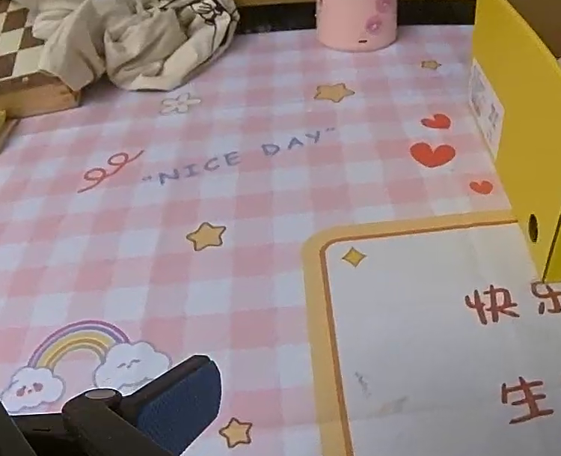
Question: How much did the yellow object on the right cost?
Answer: Can't tell from the photo.

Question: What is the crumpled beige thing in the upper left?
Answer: It is a bunched-up piece of cloth.

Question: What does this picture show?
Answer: A tabletop with a pink checked cover decorated with stars, hearts and a rainbow has a crumpled beige cloth, a pink cylindrical object and a yellow box on it, with part of a dark gripper at the lower left.

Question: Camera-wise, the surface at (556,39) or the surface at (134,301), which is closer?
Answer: The surface at (134,301) is nearer.

